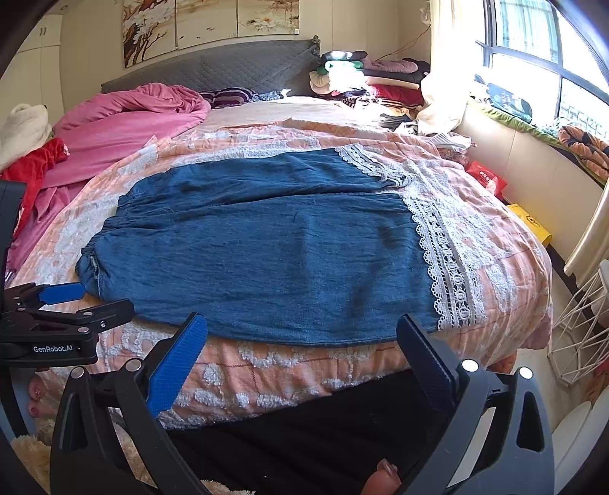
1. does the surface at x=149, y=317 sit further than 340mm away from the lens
No.
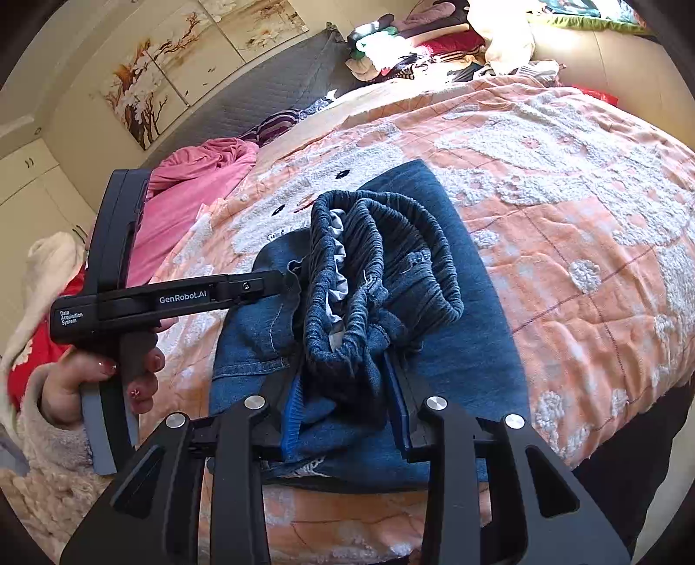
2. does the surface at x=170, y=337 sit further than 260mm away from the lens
Yes.
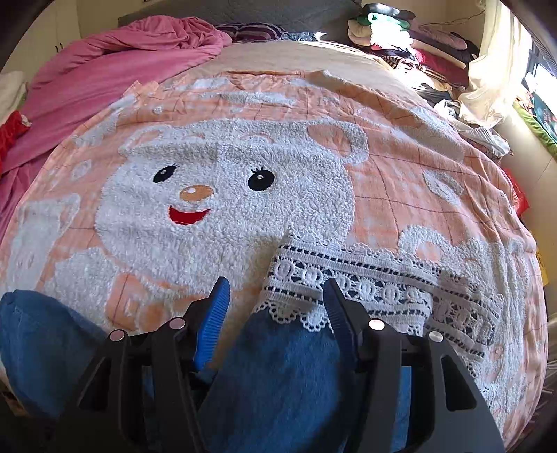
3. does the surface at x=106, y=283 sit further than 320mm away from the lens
No.
